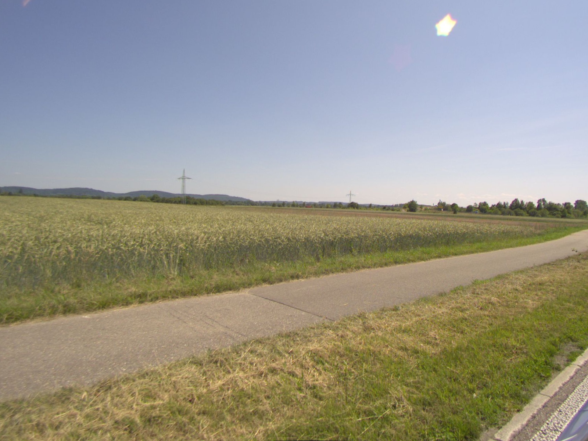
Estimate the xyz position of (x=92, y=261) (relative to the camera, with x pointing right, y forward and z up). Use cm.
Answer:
(-462, 860, -91)

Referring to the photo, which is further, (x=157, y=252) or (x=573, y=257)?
(x=573, y=257)

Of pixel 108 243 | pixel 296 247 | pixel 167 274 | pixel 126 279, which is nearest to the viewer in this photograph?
pixel 126 279

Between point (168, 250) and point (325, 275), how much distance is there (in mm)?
3957

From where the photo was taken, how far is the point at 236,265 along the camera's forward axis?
9.64 metres

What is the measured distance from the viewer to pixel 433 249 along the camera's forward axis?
1350 centimetres

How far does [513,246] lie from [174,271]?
16921 millimetres

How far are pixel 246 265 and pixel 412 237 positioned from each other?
8.54 meters

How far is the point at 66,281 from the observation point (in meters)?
7.23

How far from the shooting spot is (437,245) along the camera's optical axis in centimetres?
1585

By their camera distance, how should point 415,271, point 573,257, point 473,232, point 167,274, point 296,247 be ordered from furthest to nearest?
point 473,232 → point 573,257 → point 296,247 → point 415,271 → point 167,274

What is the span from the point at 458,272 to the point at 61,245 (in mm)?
9975

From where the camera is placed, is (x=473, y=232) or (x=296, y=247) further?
(x=473, y=232)

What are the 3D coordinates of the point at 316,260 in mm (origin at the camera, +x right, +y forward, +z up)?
(740, 11814, -1240)

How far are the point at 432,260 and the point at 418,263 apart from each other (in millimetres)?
1086

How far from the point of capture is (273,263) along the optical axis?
9.85 meters

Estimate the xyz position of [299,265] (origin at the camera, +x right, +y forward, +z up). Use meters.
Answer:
(0.15, 9.56, -1.12)

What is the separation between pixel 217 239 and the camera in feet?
34.3

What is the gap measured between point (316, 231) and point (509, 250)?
9.31 metres

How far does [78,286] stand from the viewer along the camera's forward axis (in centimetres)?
709

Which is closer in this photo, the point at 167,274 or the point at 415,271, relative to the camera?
the point at 167,274

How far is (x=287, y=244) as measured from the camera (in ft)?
36.3

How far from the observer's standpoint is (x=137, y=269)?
822cm
